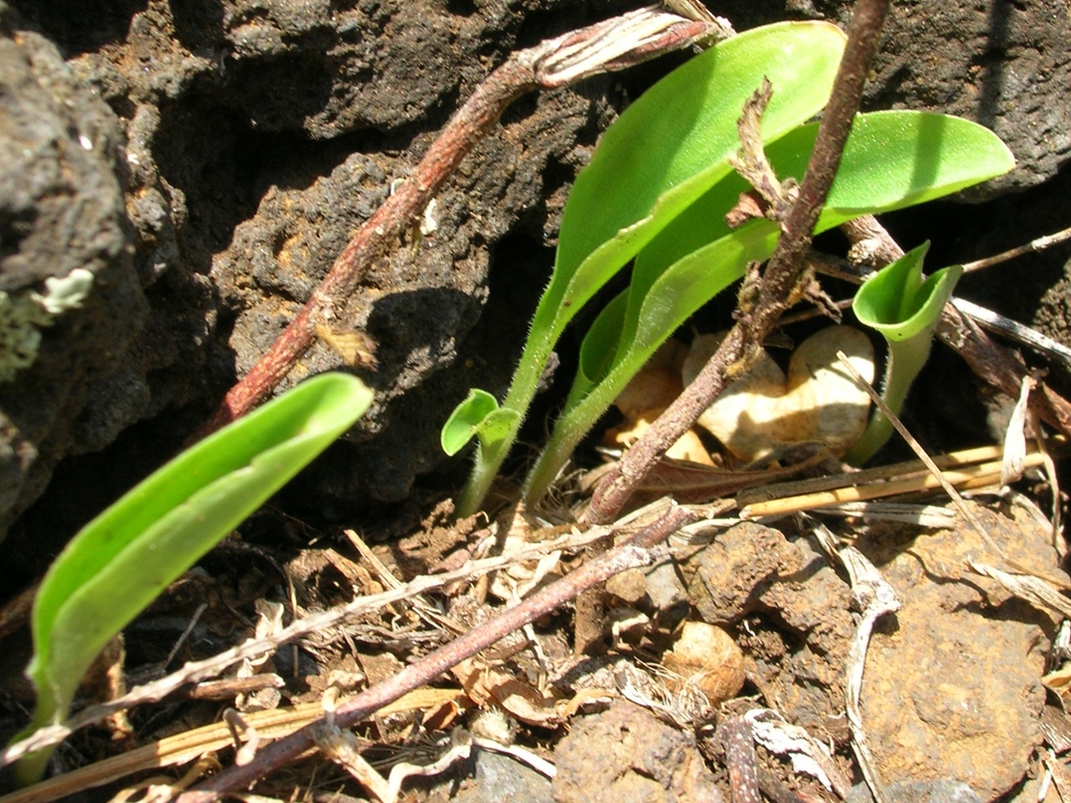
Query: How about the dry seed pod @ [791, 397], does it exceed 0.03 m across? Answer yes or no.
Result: no
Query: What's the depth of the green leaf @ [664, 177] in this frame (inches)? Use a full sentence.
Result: The camera is separated from the green leaf @ [664, 177] by 7 in.
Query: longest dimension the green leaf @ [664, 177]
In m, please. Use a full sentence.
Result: Along its longest axis, the green leaf @ [664, 177] measures 0.07 m.
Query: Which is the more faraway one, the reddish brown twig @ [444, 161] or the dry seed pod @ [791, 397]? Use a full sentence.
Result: Of the reddish brown twig @ [444, 161] and the dry seed pod @ [791, 397], the more distant from the viewpoint is the dry seed pod.
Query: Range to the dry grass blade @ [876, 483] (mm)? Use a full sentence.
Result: The dry grass blade @ [876, 483] appears at a camera distance of 203 mm.
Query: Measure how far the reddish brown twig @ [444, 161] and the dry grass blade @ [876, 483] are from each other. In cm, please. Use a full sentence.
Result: The reddish brown twig @ [444, 161] and the dry grass blade @ [876, 483] are 8 cm apart.
